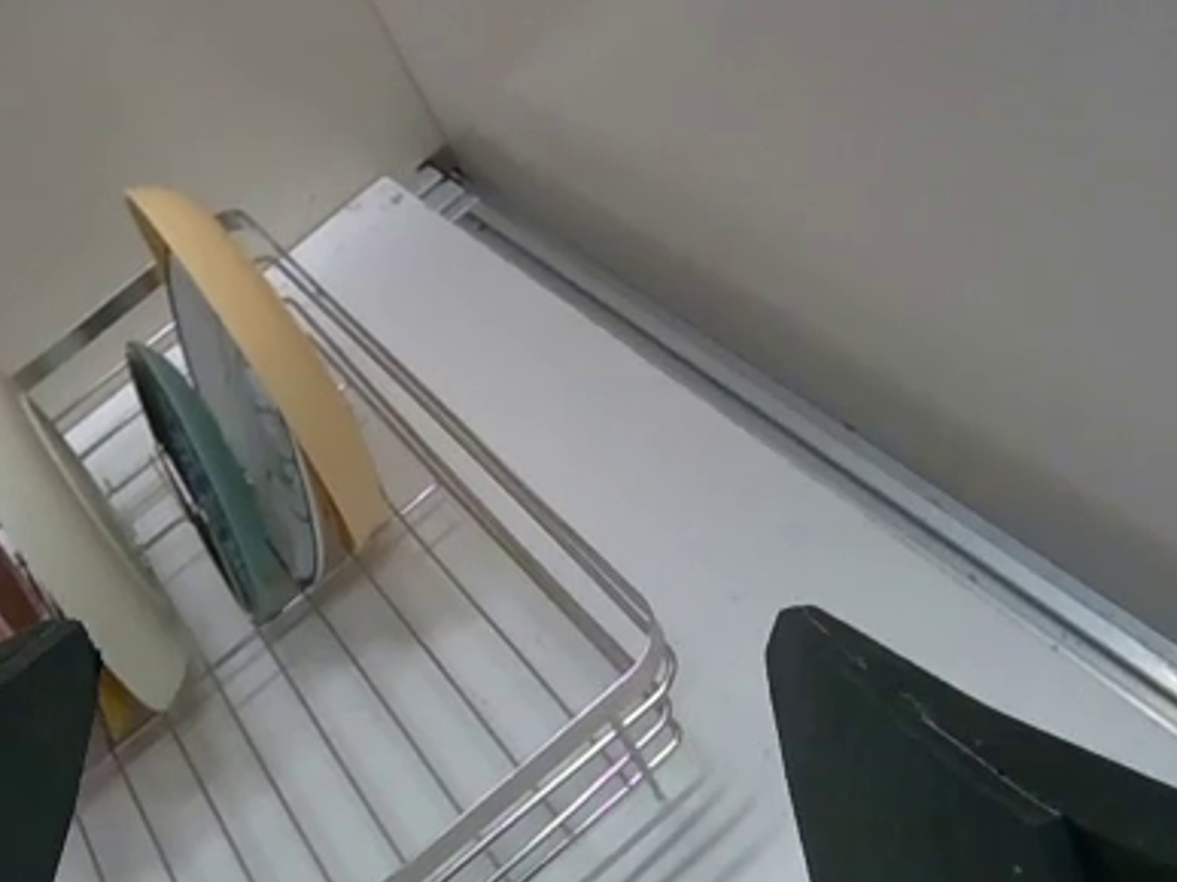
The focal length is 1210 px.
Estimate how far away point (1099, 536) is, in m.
0.479
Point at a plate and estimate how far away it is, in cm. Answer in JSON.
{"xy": [217, 497], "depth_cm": 58.0}
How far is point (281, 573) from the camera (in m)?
0.572
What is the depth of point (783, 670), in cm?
14.5
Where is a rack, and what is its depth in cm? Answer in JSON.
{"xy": [381, 761], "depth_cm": 53.8}
